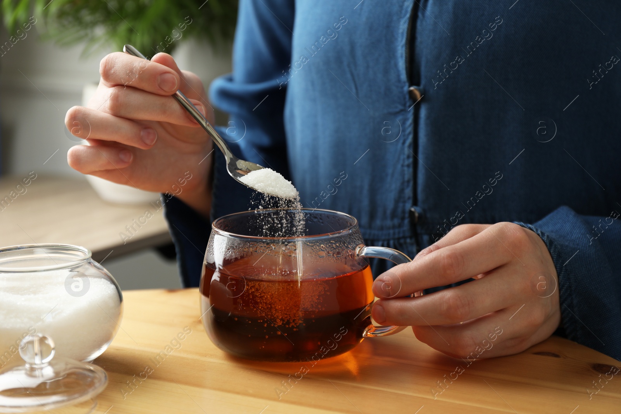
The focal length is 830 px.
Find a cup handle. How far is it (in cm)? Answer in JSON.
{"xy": [395, 259], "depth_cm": 47.3}
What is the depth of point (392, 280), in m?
0.459
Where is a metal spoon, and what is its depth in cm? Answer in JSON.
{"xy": [231, 159], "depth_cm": 56.5}
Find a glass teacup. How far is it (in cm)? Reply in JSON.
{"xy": [289, 285], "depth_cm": 45.2}
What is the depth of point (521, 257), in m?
0.482
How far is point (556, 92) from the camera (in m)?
0.600
